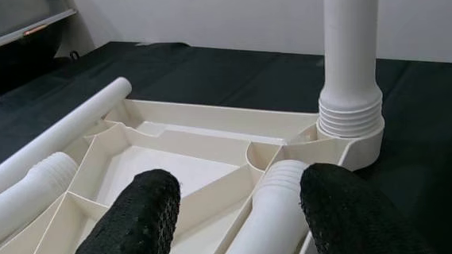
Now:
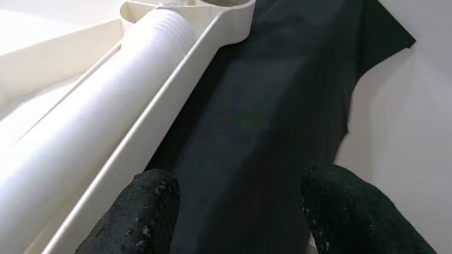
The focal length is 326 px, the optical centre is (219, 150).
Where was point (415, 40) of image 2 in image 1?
out of view
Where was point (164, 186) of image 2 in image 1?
on the gripper
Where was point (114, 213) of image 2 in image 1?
on the gripper
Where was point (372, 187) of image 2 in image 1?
on the gripper
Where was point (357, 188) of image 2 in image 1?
on the gripper
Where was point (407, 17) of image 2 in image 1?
out of view
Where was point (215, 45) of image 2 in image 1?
hidden
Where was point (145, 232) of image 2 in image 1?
on the gripper
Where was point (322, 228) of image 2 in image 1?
on the gripper
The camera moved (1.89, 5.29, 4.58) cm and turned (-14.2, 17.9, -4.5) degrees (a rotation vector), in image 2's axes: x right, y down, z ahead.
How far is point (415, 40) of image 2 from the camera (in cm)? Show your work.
In image 1: out of view, so can't triangulate
Depth by eye ≈ 46.0 cm
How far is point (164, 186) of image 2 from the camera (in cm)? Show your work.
In image 1: it moves with the camera, so can't triangulate
Depth by eye ≈ 8.5 cm
